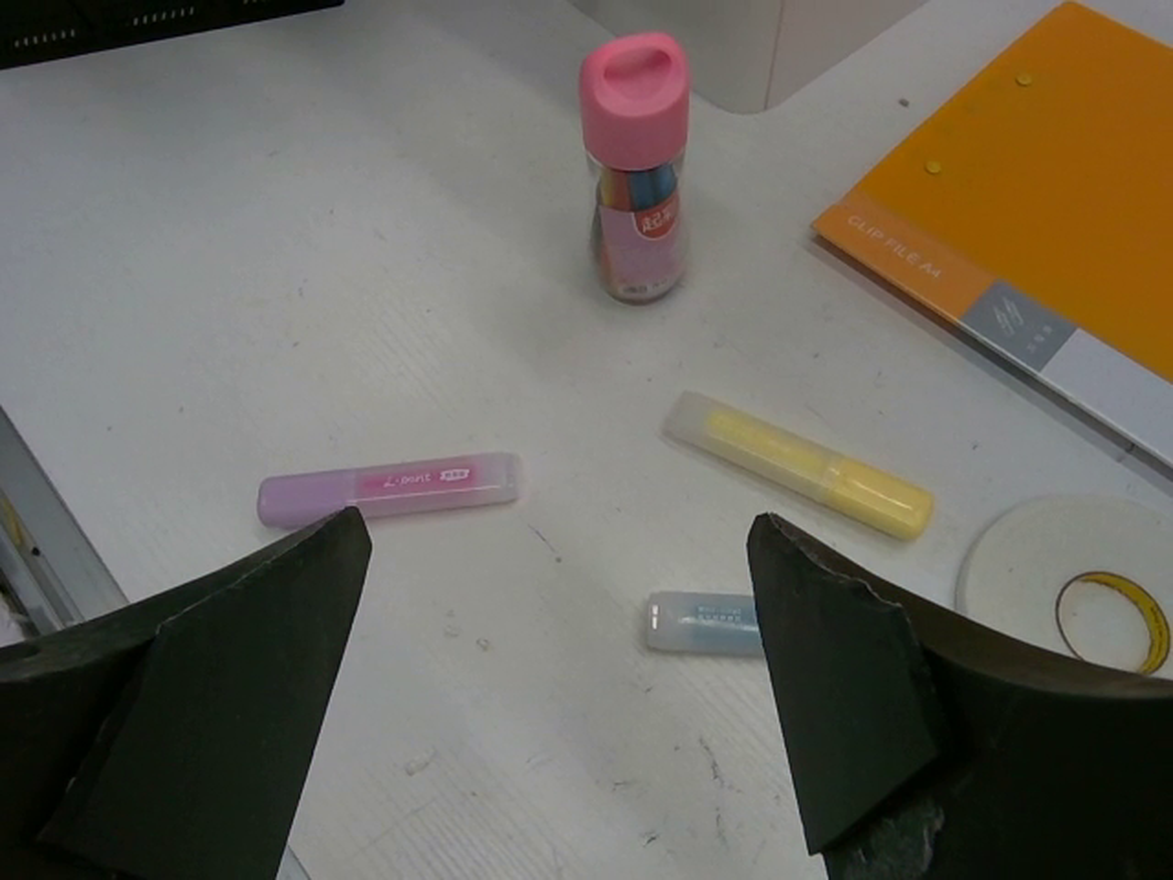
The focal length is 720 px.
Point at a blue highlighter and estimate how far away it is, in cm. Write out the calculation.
Position in the image: (701, 622)
Opposite edges: (703, 655), (706, 593)
Apparent span = sqrt((706 - 703)^2 + (655 - 593)^2) = 62 px
Physical span: about 2.6 cm
Distance from the camera = focal length * physical span / apparent span = 720 * 2.6 / 62 = 30.2 cm
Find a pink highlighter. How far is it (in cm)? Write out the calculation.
Position in the image: (389, 488)
Opposite edges: (257, 506), (521, 477)
Apparent span = sqrt((521 - 257)^2 + (506 - 477)^2) = 266 px
Physical span: about 11.9 cm
Distance from the camera = focal length * physical span / apparent span = 720 * 11.9 / 266 = 32.2 cm
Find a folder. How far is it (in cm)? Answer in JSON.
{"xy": [1027, 220], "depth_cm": 35.6}
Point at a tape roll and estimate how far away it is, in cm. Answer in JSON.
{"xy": [1073, 583], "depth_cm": 28.8}
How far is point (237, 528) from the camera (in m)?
0.336
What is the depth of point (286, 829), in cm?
11.2
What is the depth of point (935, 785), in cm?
7.2
